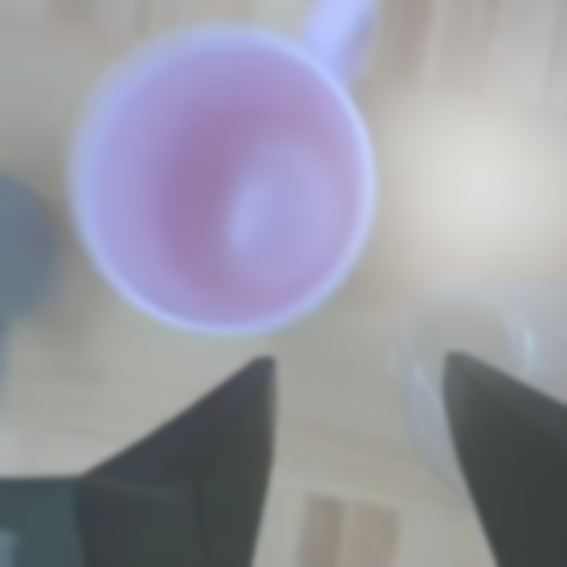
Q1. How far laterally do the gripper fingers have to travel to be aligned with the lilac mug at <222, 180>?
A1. 4.9 centimetres left

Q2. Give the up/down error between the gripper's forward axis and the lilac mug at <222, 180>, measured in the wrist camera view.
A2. 2.4 centimetres up

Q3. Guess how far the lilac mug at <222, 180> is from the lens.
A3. 22.2 centimetres

